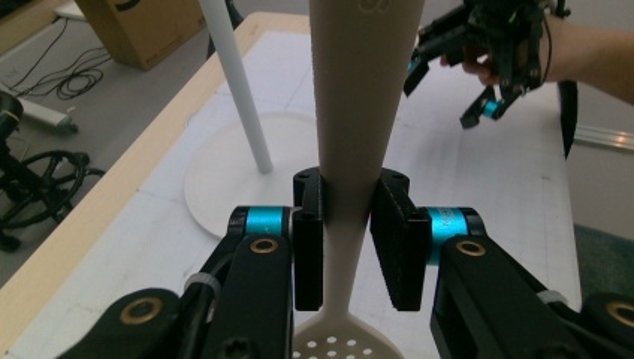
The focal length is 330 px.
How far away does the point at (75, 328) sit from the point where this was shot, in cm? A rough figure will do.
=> 32
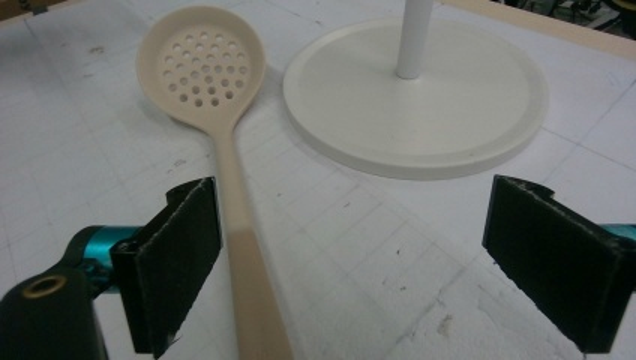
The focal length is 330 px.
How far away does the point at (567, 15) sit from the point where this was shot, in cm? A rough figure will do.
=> 146
